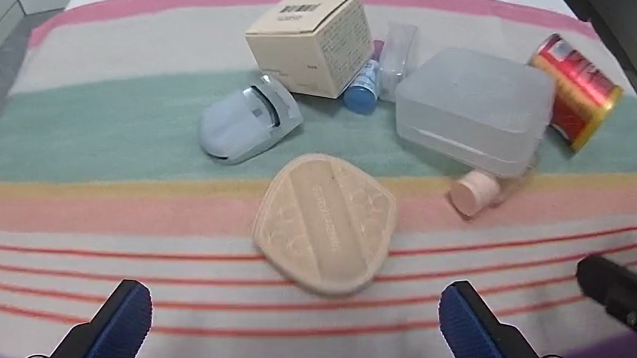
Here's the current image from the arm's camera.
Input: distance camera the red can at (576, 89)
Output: Roughly 18.4cm.
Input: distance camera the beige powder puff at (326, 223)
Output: Roughly 17.2cm.
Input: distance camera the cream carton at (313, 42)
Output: Roughly 18.3cm.
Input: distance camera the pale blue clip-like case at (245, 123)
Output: Roughly 20.3cm.
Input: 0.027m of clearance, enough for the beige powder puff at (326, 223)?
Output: No.
